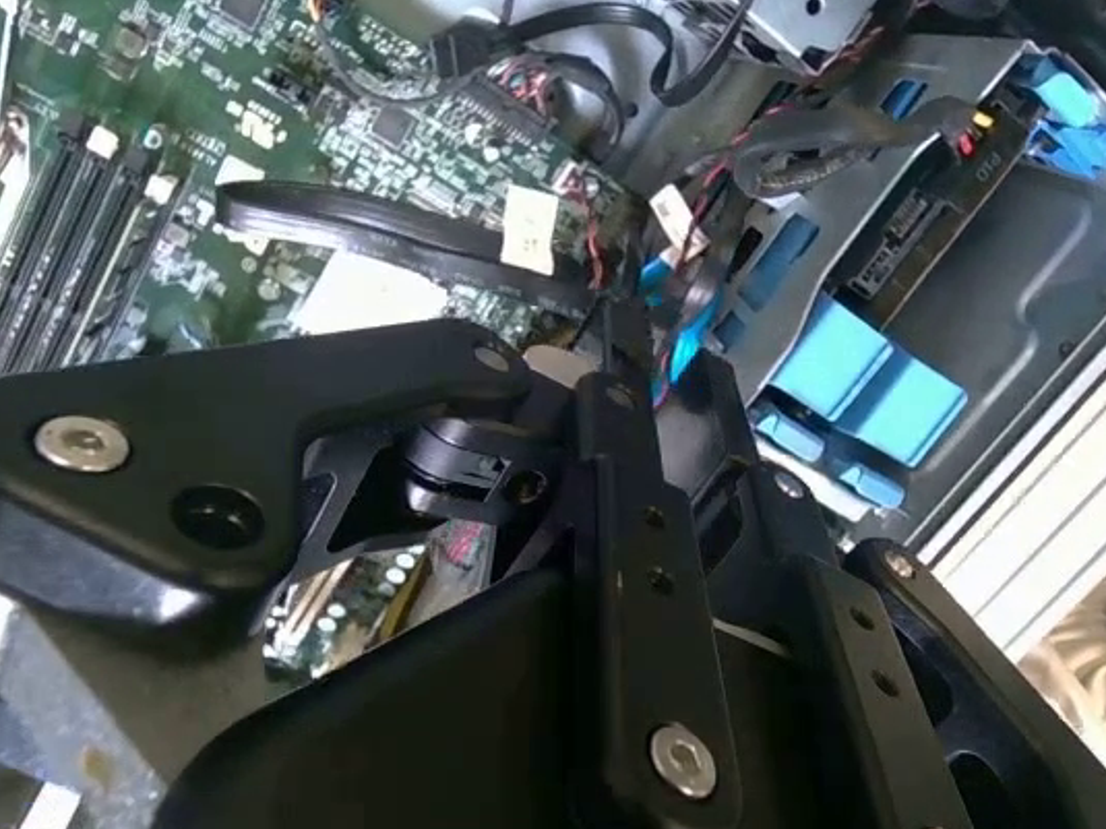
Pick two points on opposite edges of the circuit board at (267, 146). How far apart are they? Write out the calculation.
Physical span ≈ 18.4 cm
Edges: (27, 146), (569, 146)
Apparent span = 569 − 27 = 542 px
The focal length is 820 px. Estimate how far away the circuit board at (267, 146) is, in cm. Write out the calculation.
Depth = focal length × physical span / apparent span = 820 × 18.4 / 542 = 27.8 cm
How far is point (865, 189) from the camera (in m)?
0.21
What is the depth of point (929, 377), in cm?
21.8
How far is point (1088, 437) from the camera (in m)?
0.44
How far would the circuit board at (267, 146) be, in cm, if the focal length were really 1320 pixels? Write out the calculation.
Depth = focal length × physical span / apparent span = 1320 × 18.4 / 542 = 44.8 cm
